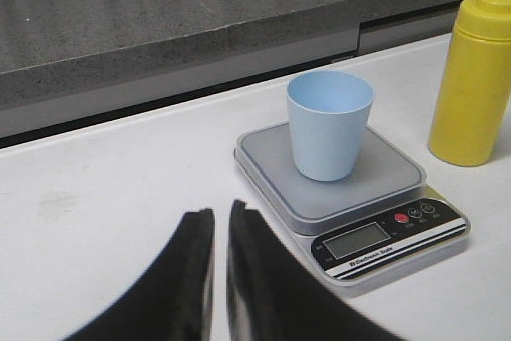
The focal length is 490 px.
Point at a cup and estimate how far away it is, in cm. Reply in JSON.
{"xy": [329, 100], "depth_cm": 46.1}
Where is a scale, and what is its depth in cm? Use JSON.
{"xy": [366, 223], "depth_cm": 43.0}
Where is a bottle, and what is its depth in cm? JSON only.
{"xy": [493, 22], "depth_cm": 44.0}
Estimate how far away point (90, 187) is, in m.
0.53
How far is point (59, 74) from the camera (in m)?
0.57
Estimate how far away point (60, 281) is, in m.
0.42
